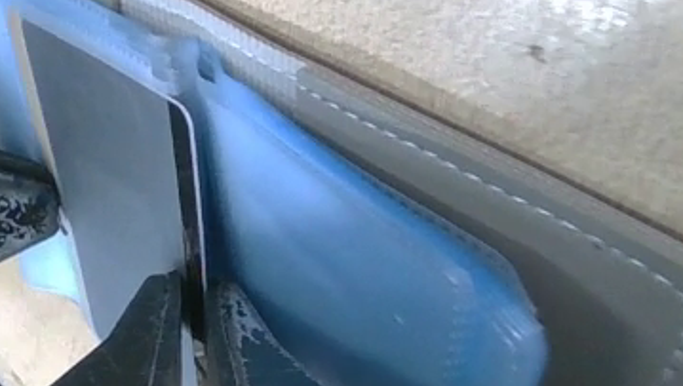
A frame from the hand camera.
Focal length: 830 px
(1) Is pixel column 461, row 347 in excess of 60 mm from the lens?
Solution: yes
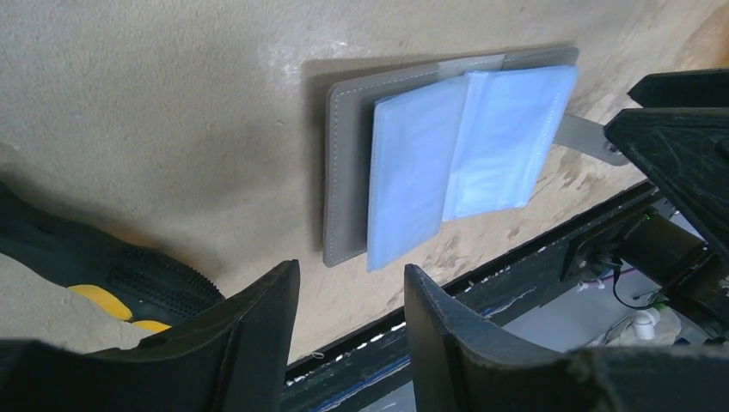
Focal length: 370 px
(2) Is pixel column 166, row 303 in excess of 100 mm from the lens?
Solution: yes
